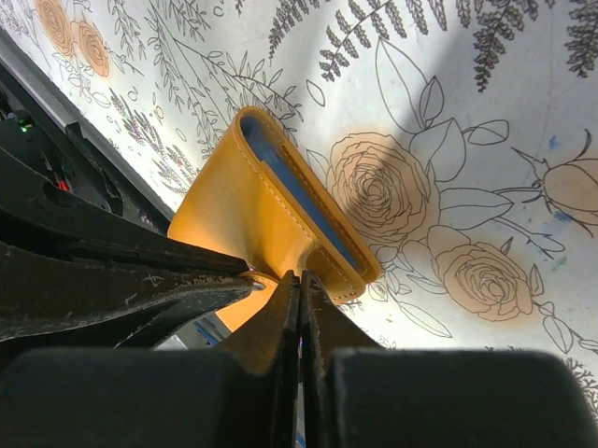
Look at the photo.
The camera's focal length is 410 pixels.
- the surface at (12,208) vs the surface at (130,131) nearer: the surface at (12,208)
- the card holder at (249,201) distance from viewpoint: 15 centimeters
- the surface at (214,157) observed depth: 15 centimeters
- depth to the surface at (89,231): 11 centimeters
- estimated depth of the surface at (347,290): 14 centimeters
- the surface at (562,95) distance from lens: 8 centimeters
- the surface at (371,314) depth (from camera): 16 centimeters
